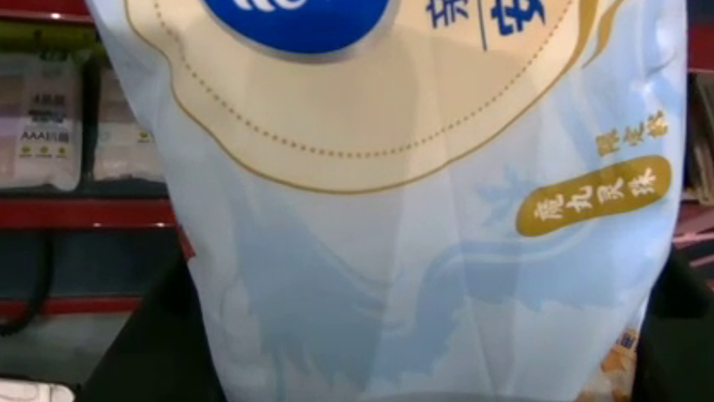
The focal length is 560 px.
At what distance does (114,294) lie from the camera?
1026 mm

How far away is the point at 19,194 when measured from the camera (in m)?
0.662

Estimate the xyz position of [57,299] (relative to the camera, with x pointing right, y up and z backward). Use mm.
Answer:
(-532, -174, -1001)

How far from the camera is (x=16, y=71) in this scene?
0.690 meters

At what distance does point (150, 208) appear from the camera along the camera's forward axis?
703 mm

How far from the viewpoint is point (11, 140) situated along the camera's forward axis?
2.167 ft

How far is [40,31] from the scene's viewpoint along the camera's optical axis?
0.725 m

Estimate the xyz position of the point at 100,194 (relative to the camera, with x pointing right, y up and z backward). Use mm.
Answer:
(-315, 7, -685)

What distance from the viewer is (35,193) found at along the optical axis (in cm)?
66.6

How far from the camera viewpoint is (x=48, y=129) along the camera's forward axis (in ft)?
2.215

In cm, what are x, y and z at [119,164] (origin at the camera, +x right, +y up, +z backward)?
(-29.6, 4.6, -69.1)

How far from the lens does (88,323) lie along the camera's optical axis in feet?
3.438
